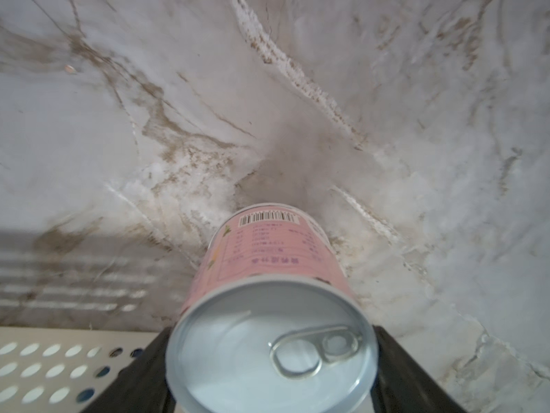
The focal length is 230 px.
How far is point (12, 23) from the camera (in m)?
0.14
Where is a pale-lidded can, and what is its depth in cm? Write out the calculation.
Location: (274, 349)
Endpoints: (181, 309), (360, 309)
Span in pixels = 360 - 181 = 179 px
Physical span: about 5.9 cm
Distance = focal length * physical span / span in pixels = 230 * 5.9 / 179 = 7.6 cm
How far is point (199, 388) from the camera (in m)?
0.09
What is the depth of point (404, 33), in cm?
14.8
